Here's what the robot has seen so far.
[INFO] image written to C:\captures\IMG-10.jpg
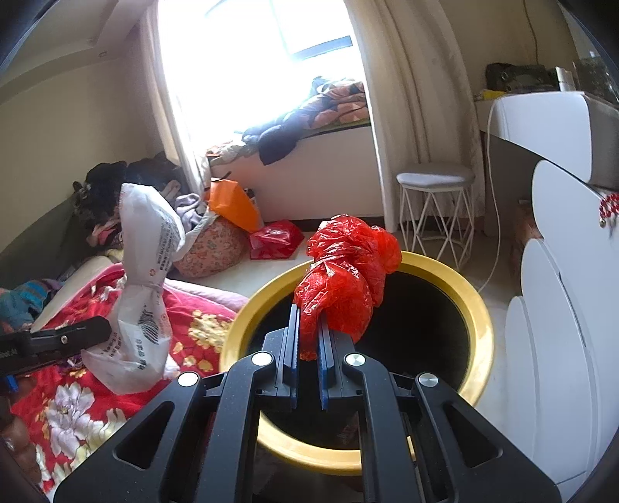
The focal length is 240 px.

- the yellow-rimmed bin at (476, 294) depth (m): 0.19
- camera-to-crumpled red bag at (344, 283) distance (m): 0.12
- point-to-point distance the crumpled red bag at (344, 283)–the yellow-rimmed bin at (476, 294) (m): 0.17
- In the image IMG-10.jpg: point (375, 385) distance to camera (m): 0.06
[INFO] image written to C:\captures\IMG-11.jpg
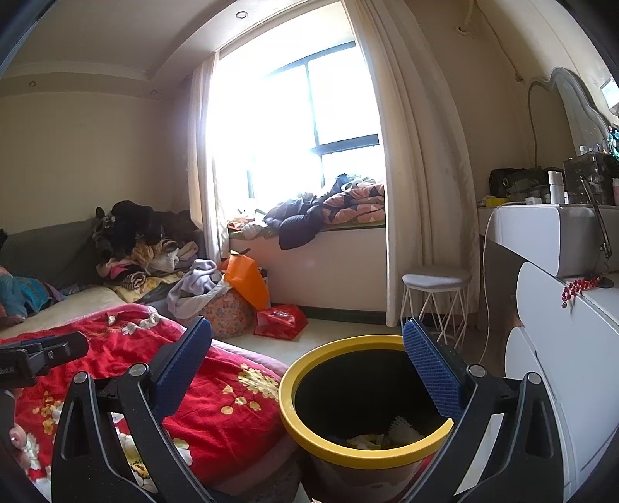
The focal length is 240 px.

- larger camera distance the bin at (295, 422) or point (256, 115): point (256, 115)
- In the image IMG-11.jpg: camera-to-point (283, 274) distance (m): 1.80
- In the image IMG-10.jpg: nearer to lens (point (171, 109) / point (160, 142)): point (171, 109)
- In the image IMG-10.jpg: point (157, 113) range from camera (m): 1.44
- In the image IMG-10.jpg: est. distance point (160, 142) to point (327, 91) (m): 1.79
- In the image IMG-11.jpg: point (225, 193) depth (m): 2.02
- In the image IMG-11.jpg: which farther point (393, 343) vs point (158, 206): point (158, 206)
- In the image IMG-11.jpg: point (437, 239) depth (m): 1.15
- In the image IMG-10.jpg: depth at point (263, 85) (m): 1.82
